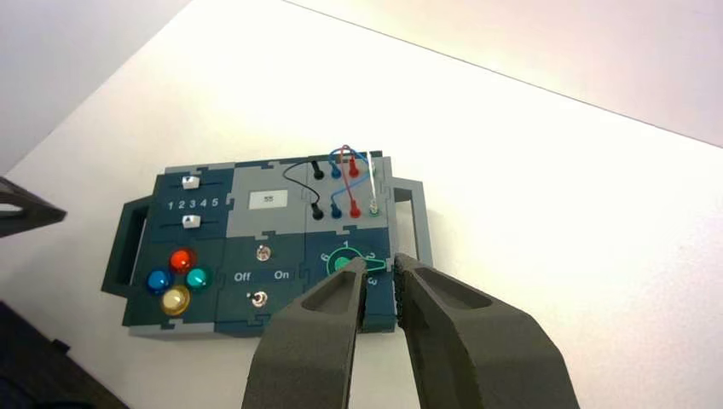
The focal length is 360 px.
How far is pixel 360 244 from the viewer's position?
424mm

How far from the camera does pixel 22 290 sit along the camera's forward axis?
529mm

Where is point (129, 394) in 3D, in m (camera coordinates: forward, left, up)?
(0.457, 0.293, -0.244)

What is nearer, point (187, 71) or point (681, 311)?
point (681, 311)

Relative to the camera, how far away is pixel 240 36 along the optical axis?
0.742 meters

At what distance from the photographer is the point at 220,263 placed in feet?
1.403

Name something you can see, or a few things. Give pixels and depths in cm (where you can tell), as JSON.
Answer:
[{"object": "green knob", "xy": [345, 265]}, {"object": "small display", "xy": [274, 200], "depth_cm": 46.0}, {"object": "bottom switch", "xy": [257, 298], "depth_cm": 40.2}]

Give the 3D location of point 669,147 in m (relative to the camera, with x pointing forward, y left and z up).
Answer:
(0.558, -0.482, 0.085)

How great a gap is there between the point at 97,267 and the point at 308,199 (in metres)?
0.351

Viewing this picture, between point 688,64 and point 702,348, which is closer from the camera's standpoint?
point 702,348

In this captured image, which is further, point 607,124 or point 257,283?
point 607,124

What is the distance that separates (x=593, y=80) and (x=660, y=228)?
24.5 centimetres

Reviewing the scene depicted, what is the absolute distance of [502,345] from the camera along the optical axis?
2.86 inches

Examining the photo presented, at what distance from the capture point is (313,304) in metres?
0.090

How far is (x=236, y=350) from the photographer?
1.543 feet

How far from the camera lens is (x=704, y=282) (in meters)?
0.468

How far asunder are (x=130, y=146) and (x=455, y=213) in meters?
0.567

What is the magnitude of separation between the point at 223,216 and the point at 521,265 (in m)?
0.400
